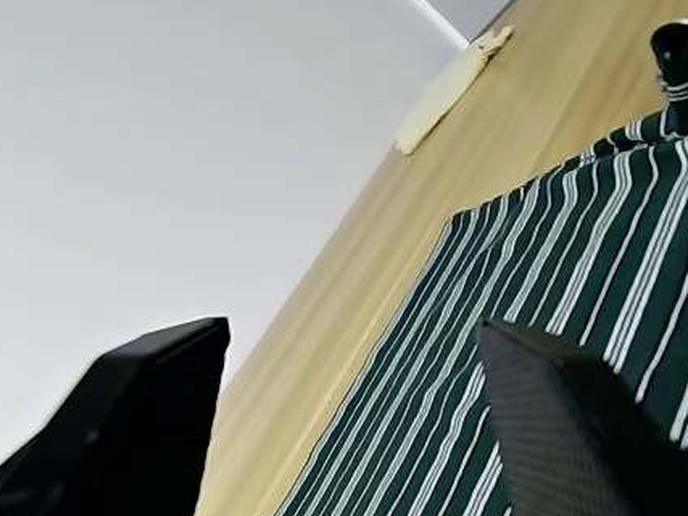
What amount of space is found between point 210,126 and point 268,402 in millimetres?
425

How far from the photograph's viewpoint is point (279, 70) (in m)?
0.793

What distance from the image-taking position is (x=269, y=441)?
1.563ft

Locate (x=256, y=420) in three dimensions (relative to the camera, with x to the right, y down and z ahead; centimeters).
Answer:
(-9.9, 18.6, 55.1)

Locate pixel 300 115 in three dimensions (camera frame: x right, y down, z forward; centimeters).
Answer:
(-7.0, -23.0, 79.5)

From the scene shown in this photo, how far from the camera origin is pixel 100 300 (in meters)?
0.650

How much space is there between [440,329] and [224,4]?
67.0cm

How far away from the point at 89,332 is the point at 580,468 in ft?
2.256

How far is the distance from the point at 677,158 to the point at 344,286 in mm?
418

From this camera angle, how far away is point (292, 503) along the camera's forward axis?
1.175ft

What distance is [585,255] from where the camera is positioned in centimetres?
24.7

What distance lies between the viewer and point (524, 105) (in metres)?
0.487

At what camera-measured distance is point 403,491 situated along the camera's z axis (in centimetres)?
26.4

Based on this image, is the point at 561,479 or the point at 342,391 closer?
the point at 561,479

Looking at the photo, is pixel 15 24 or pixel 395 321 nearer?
pixel 395 321

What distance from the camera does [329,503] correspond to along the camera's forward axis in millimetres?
317

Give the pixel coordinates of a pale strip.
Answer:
(450, 92)

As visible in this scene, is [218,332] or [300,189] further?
[300,189]
